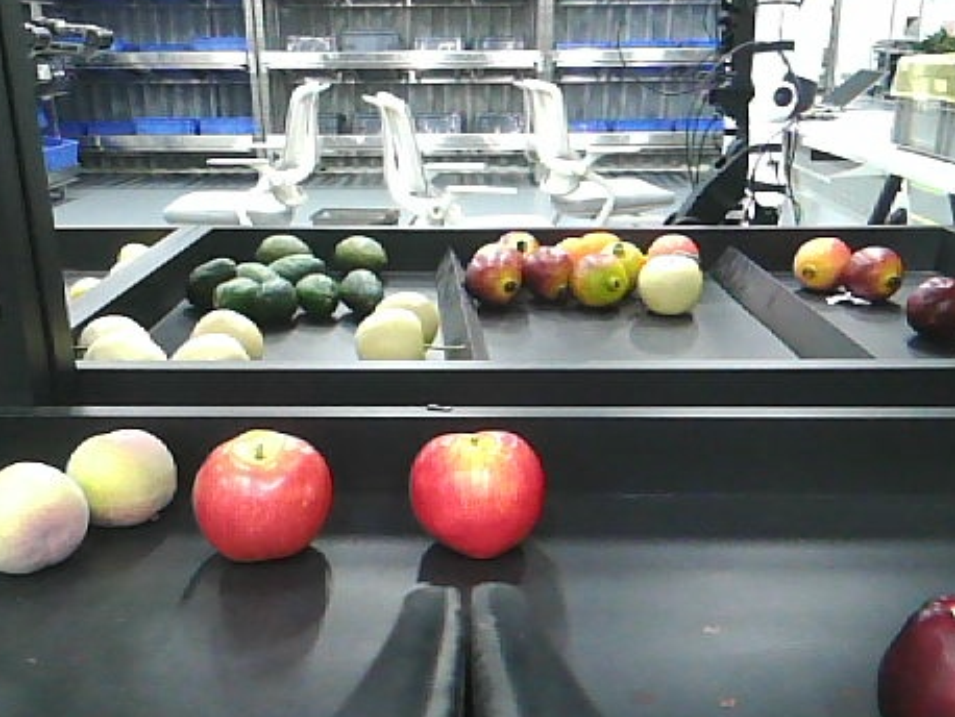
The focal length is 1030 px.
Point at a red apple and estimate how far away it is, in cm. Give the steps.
Location: (478, 484)
Edges: (409, 493), (543, 493)
Apparent size = 543 - 409 = 134 px
Physical size: about 9.6 cm
Distance = focal length * physical size / apparent size = 1030 * 9.6 / 134 = 73.8 cm
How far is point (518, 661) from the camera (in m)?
0.097
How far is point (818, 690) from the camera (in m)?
0.599
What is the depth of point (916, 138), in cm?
251.9
